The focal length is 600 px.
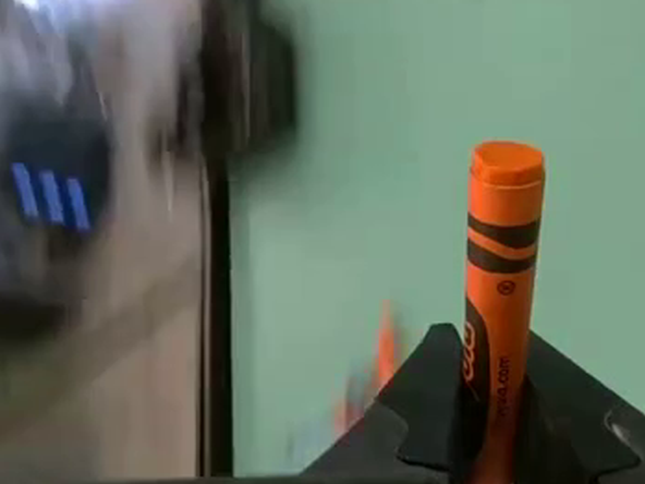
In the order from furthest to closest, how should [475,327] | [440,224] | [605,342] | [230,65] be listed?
[230,65], [440,224], [605,342], [475,327]

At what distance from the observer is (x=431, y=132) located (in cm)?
35.7

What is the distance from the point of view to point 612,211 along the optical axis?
0.821ft

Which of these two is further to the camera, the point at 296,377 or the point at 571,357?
the point at 296,377

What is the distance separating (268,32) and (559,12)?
28.6 centimetres

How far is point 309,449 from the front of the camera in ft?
1.225

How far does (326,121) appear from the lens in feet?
1.483

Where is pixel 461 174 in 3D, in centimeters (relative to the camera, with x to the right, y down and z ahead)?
(7.8, -3.8, 33.0)

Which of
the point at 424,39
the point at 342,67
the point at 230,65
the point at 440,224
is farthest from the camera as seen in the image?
the point at 230,65

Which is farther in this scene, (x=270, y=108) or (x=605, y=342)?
(x=270, y=108)

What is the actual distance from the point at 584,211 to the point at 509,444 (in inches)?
8.18

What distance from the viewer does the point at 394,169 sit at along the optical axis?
377mm

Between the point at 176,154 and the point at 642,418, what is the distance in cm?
54.6

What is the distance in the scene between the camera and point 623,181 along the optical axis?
249 millimetres

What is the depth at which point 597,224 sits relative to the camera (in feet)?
0.836

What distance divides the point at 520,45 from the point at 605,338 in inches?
6.67

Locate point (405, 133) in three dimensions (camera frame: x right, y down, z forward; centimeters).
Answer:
(5.4, -6.8, 37.7)

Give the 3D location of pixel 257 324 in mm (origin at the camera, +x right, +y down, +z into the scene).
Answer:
(-45, 61, 458)

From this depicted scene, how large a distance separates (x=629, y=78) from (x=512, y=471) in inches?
9.29

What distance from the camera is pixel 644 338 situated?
22.5 cm

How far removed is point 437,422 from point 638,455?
0.073 ft

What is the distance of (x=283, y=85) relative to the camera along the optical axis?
503mm

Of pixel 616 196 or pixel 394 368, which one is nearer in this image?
pixel 616 196
